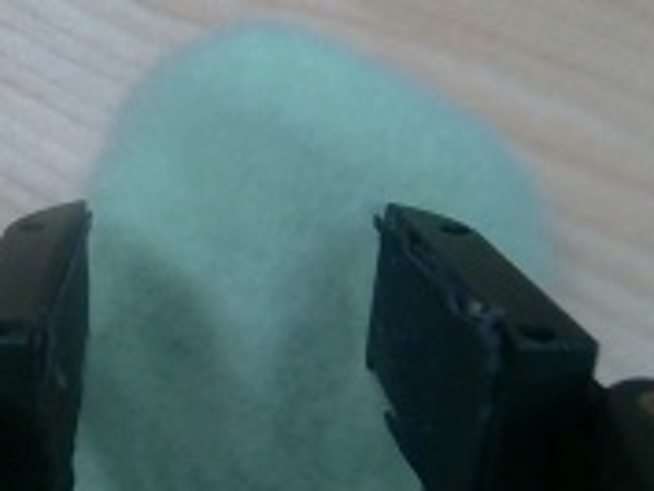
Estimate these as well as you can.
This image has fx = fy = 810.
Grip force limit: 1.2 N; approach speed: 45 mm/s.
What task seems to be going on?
Reaching to grasp a soft item

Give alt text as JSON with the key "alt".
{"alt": "Dark gripper jaws over a soft green item on a pale wood-grain surface"}

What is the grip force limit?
The grip force limit is 1.2 N.

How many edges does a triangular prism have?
Nine edges

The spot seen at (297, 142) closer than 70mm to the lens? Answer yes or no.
No

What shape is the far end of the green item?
Rounded

